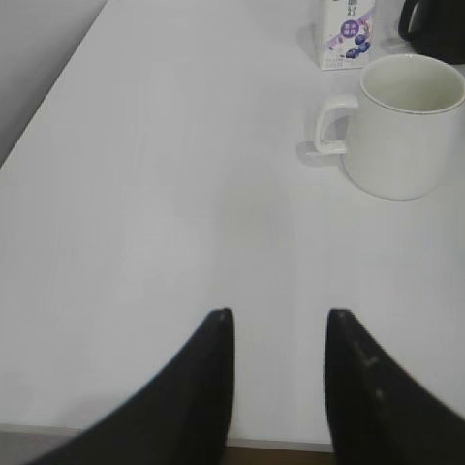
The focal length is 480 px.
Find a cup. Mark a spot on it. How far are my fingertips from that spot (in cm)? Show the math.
Where the fingertips would meet: pixel (278, 356), depth ≈ 12.0 cm
Cup: pixel (397, 147), depth ≈ 36.2 cm
Forward = object depth - fingertip depth = 36.2 - 12.0 = 24.2 cm
Right of the fingertips ≈ 9.6 cm
Down from the fingertips ≈ -8.7 cm
Total distance = sqrt(forward^2 + right^2 + down^2) = sqrt(24.2^2 + 9.6^2 + (-8.7)^2) = 27.4 cm
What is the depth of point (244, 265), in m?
0.352
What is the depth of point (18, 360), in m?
0.306
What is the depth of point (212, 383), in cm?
8.9
